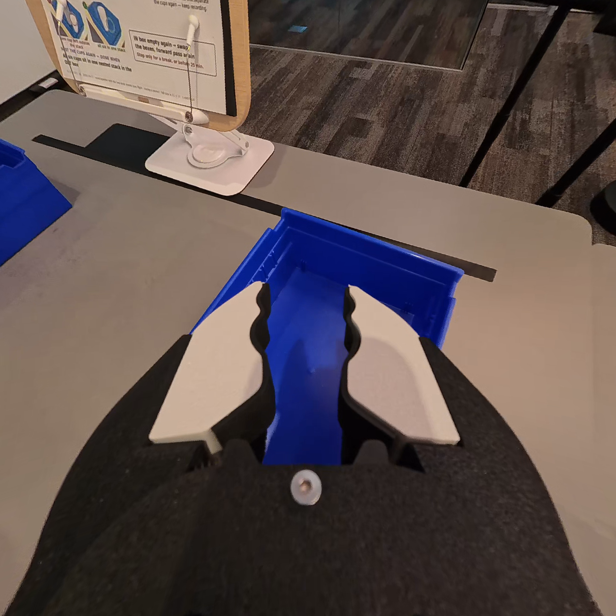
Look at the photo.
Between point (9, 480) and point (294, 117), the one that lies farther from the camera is point (294, 117).
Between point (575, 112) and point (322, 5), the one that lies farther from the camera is point (322, 5).
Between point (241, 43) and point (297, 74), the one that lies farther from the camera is point (297, 74).
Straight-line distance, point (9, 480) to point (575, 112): 9.4 ft.
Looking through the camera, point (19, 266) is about 1.4 ft away.
